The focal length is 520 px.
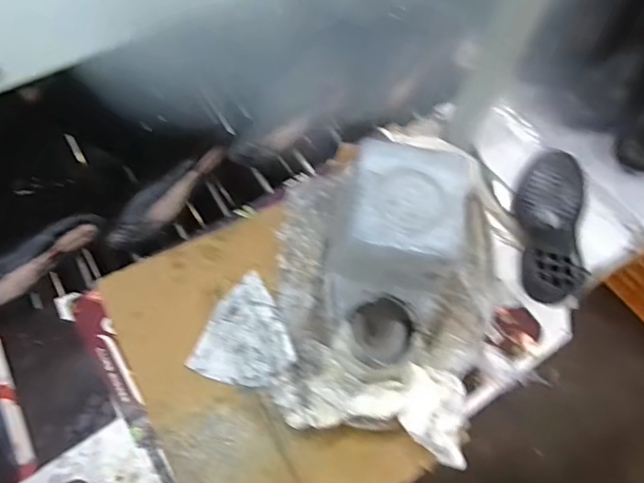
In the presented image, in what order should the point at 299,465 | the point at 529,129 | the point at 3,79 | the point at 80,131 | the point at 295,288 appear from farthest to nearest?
the point at 529,129 > the point at 80,131 > the point at 295,288 > the point at 299,465 > the point at 3,79

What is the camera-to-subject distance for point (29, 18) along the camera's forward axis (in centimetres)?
33.8

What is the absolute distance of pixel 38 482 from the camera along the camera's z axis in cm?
45.0

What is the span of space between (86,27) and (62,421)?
0.36 meters

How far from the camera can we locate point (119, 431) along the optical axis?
473 mm

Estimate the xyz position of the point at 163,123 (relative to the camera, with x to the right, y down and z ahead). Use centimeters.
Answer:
(-20.8, -15.5, 66.1)

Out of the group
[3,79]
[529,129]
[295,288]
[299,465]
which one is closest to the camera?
[3,79]

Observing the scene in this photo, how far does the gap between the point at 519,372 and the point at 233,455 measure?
0.970 feet

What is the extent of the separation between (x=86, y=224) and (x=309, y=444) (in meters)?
0.36

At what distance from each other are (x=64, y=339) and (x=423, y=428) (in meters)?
0.36

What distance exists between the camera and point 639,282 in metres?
1.34

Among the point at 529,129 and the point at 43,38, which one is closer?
the point at 43,38

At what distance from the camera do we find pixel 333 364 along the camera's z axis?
500 mm

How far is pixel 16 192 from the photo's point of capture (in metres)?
0.59

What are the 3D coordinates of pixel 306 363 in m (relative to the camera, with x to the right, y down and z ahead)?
(-0.016, 0.117, 0.497)

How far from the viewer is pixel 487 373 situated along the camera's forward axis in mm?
528

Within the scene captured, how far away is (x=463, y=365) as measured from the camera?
1.673 ft

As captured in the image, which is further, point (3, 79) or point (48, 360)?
point (48, 360)

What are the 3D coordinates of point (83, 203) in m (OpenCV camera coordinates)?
(-0.317, -0.050, 0.660)

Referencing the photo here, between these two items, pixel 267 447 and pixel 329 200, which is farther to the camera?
pixel 329 200

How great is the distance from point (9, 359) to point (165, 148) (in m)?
0.33

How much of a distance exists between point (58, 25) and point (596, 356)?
1.41m

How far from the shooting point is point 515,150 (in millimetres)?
707
